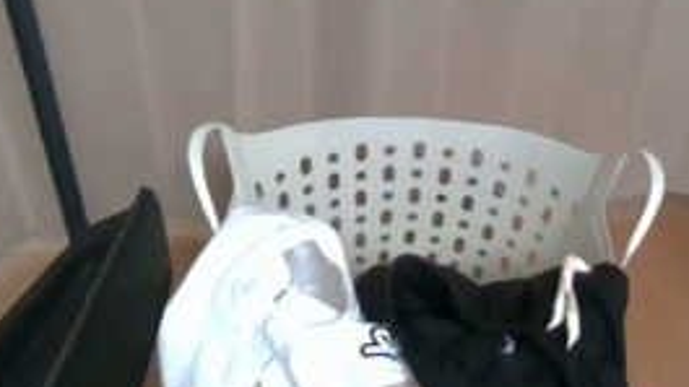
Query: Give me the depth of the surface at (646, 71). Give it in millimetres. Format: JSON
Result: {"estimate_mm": 1240}
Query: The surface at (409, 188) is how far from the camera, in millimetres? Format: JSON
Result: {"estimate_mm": 1067}
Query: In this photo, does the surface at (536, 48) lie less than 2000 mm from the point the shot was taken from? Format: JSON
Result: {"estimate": true}
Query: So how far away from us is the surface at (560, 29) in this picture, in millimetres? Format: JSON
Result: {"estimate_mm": 1172}
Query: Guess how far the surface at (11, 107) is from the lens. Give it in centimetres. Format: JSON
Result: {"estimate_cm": 114.8}
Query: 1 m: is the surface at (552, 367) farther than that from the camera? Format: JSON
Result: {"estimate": false}
